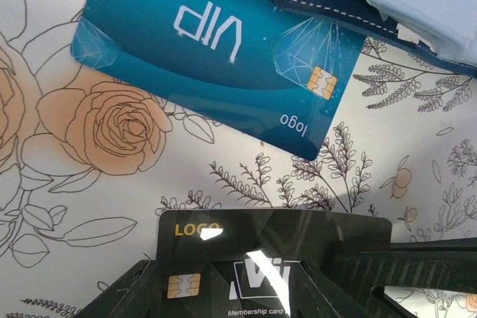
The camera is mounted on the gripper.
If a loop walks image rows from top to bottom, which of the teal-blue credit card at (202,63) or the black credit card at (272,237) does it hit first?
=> the teal-blue credit card
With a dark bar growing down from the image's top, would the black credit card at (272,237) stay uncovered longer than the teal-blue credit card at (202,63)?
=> yes
